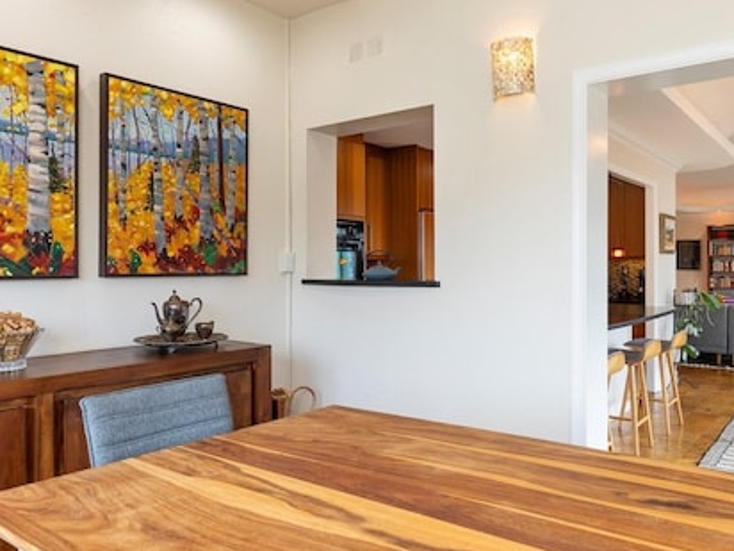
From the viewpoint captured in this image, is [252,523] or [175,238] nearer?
[252,523]

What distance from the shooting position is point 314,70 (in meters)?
3.55

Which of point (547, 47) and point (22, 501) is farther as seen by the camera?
point (547, 47)

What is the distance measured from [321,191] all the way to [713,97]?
344 centimetres

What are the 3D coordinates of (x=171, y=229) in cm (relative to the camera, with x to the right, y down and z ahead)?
(-95, -23, 308)

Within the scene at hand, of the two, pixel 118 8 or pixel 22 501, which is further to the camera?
pixel 118 8

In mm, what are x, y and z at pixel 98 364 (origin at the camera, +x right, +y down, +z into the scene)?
(-1025, 344, 2447)

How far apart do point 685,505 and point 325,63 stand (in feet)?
10.2

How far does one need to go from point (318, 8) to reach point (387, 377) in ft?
7.12

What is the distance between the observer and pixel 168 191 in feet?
10.0

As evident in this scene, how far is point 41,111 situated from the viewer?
2.63m

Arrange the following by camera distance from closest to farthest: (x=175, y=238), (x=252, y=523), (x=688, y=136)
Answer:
1. (x=252, y=523)
2. (x=175, y=238)
3. (x=688, y=136)

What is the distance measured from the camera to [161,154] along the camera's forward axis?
3.03m

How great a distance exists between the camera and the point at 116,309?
293cm

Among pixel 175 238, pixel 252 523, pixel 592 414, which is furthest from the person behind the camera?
pixel 175 238

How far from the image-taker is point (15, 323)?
2.33m

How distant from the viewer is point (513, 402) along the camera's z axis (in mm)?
2676

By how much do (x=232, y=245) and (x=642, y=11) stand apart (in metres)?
2.33

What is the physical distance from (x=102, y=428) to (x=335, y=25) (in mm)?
2633

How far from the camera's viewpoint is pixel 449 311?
2935 millimetres

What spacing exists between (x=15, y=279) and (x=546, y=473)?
2283 millimetres

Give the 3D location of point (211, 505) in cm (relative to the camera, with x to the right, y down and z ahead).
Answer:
(-28, 42, 114)

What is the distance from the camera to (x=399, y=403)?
3179 mm
